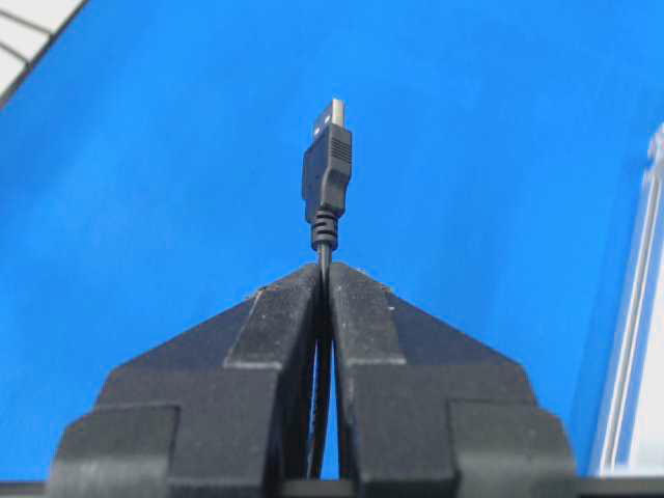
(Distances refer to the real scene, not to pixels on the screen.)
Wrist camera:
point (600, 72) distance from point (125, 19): 21 cm
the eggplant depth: not in this picture
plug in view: yes
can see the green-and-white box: no
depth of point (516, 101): 29 cm
